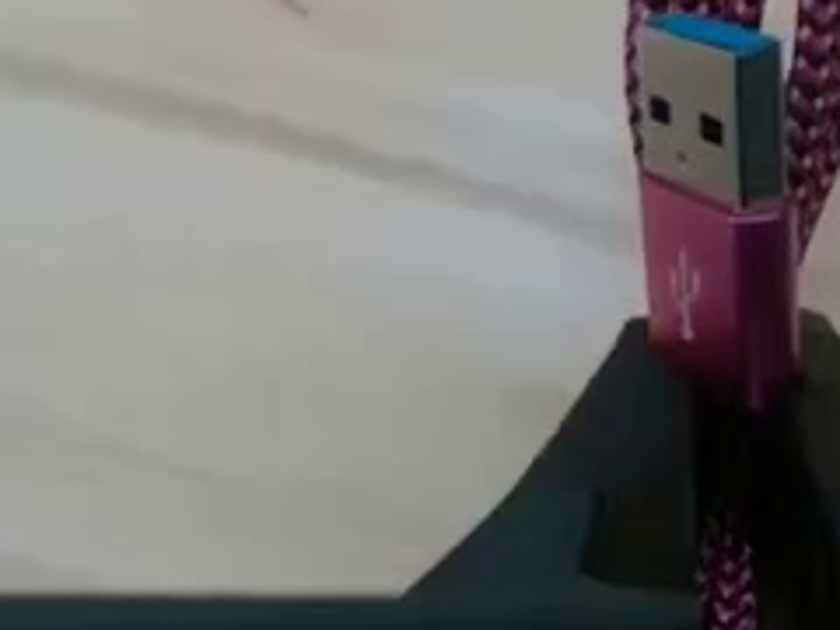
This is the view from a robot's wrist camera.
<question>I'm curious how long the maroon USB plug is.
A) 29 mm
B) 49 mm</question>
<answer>A</answer>
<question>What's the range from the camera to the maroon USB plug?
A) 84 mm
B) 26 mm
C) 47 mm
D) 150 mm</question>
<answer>A</answer>
